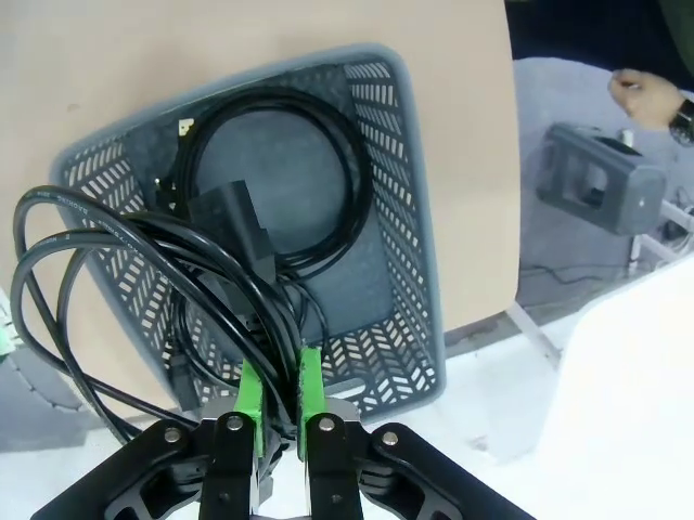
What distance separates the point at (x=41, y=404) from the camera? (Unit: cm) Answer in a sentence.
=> I'd estimate 144.5 cm.
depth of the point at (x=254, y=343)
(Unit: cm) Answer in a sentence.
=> I'd say 12.6 cm.
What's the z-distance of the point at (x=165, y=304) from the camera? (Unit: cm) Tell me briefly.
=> Around 31.0 cm.
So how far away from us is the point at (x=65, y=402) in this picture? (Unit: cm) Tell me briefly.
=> Looks like 147.2 cm.
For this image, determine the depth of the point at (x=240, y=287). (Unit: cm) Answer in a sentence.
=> The depth is 12.4 cm.
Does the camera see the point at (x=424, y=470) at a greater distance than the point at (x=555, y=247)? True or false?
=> false
